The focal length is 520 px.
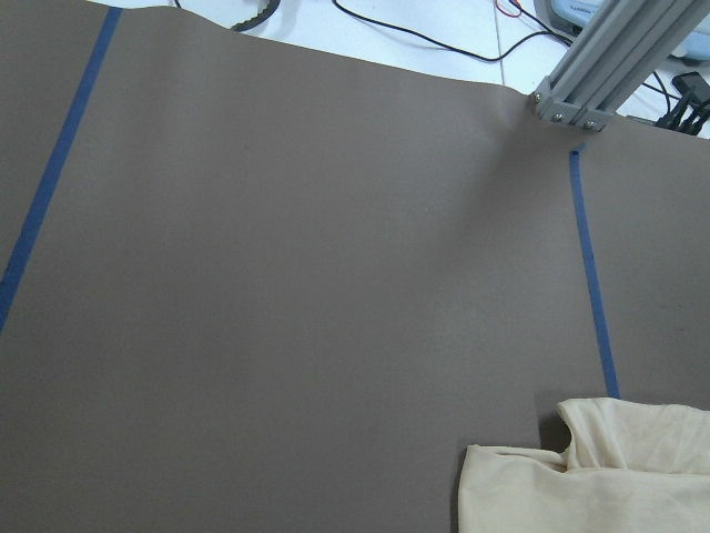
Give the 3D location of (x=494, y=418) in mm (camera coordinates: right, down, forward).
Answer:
(90, 97, 336)

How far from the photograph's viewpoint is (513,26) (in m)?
0.701

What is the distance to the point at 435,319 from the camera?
35.7 cm

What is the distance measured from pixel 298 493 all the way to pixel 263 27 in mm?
508

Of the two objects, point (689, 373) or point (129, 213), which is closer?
point (129, 213)

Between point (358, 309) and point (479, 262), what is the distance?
0.104m

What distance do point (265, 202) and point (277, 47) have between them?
0.509 feet

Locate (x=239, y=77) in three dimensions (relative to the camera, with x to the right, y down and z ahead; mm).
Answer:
(-93, -153, 411)

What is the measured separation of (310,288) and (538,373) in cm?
16.9

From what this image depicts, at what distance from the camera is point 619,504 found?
0.328 m

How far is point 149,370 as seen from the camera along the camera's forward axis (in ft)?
0.983

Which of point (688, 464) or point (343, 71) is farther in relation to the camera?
point (343, 71)

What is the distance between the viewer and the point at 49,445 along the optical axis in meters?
0.272

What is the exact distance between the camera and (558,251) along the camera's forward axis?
1.339 feet

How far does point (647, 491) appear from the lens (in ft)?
1.100

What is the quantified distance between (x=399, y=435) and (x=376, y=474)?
27 millimetres

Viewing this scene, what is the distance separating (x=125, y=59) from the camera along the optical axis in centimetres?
39.2

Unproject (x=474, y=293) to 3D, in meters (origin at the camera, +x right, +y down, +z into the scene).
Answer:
(0.086, 0.017, 0.374)

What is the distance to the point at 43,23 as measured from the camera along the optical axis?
39.0 centimetres

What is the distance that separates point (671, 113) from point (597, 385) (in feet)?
1.192

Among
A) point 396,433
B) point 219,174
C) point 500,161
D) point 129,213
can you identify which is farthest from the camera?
point 500,161

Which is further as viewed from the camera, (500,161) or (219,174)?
(500,161)

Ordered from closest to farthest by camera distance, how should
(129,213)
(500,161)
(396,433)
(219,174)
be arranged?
(396,433)
(129,213)
(219,174)
(500,161)
